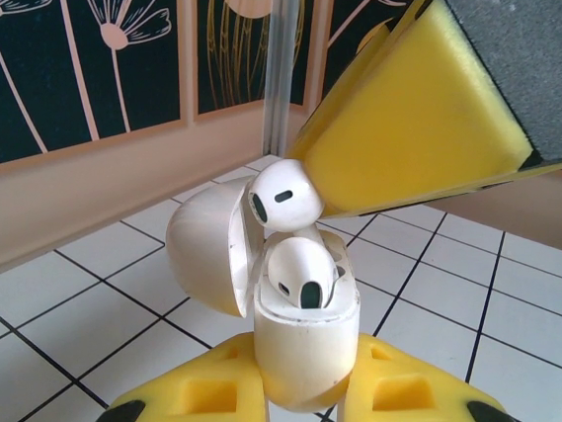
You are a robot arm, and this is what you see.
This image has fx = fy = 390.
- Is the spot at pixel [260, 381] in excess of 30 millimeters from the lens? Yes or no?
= Yes.
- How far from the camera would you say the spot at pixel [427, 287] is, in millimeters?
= 510
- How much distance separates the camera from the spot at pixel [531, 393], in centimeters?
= 37
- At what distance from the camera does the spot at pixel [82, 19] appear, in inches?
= 19
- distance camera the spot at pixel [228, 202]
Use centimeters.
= 10
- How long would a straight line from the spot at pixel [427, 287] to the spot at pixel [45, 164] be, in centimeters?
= 52
